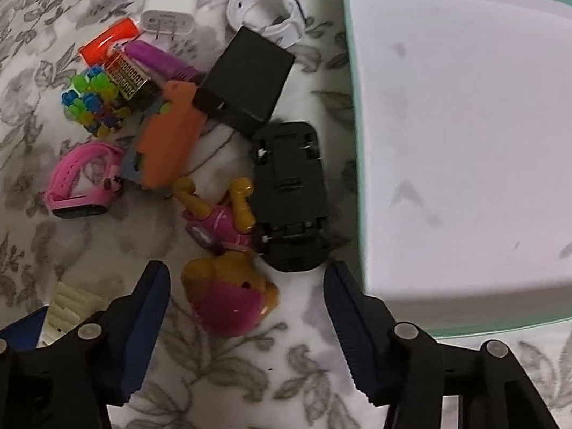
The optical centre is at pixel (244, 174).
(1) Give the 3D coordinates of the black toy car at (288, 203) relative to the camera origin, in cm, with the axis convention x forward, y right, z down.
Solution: (15.1, 2.1, 0.9)
